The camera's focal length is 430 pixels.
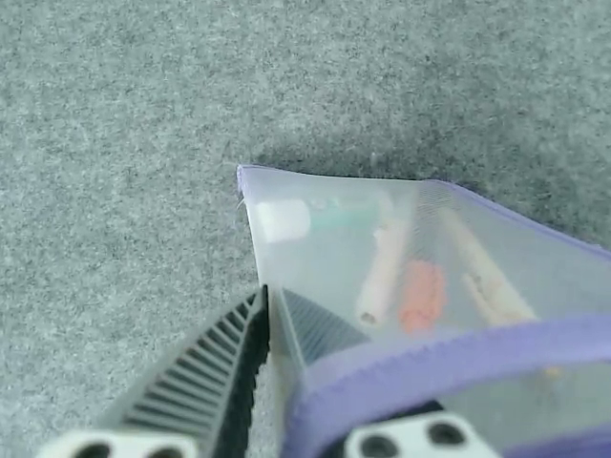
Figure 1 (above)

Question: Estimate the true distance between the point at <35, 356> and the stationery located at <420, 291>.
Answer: roughly 9.7in

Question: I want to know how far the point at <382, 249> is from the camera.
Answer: roughly 9.9in

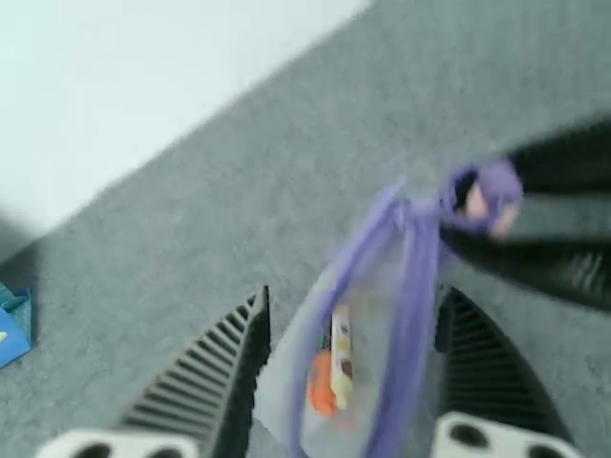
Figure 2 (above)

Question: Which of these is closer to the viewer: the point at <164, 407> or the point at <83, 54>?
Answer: the point at <164, 407>

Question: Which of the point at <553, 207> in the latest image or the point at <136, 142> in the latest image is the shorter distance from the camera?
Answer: the point at <553, 207> in the latest image

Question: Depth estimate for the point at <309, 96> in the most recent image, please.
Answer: roughly 18.8in

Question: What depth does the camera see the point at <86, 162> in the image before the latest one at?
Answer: roughly 11.2in

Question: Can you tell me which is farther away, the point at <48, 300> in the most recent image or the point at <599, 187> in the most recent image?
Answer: the point at <48, 300> in the most recent image

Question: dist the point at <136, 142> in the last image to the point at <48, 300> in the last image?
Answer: roughly 7.9in

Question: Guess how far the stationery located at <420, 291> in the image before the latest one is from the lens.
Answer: roughly 9.5in

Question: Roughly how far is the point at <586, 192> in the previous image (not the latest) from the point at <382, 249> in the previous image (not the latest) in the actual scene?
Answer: roughly 5.3in

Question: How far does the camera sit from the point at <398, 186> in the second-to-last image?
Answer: roughly 10.2in

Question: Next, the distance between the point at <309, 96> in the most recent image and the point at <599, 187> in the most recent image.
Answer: roughly 14.8in

